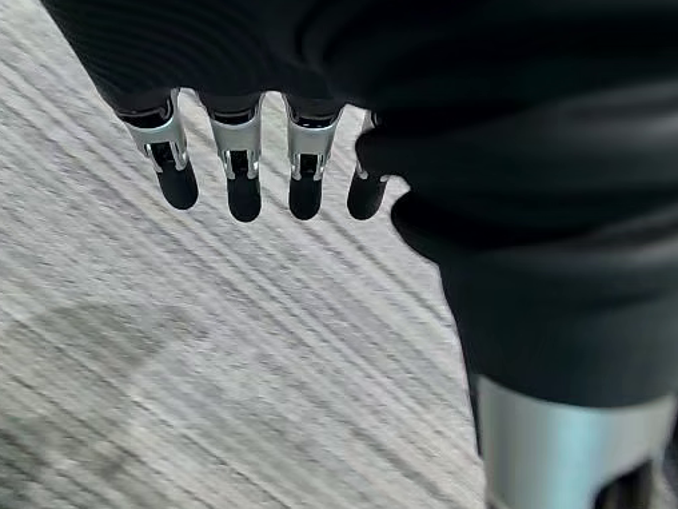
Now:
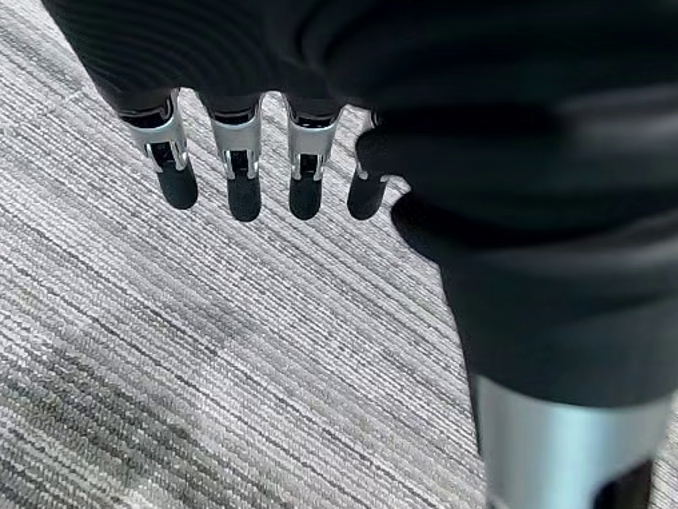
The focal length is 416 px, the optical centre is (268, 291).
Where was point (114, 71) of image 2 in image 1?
on the gripper
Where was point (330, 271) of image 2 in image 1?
[214, 268]
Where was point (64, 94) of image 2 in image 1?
out of view
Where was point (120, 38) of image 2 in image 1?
on the gripper
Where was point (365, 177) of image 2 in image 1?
on the gripper
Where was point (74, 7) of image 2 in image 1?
on the gripper
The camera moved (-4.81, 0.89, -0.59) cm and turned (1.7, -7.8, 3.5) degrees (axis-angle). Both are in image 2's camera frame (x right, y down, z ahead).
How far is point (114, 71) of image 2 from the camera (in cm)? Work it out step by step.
Same point in image 1: it moves with the camera, so can't triangulate
Depth ≈ 8.8 cm
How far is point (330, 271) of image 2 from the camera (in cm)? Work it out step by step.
Same point in image 1: (214, 268)
Lens distortion: small
With the camera's turn undone = (214, 268) rotated by (-1.7, 7.8, -3.5) degrees = (270, 282)
Parallax in x = 270 − 330 = -60 px
Pixels from centre = 270 − 268 = 2 px
Depth = (focal length × move right − pixels from centre × move ahead) ÷ parallax = (416 × (-4.81) − 2 × (-0.59)) ÷ (-60) = (-2000.96 − (-1.18)) ÷ (-60) = -1999.78 ÷ (-60) = 33.3 cm
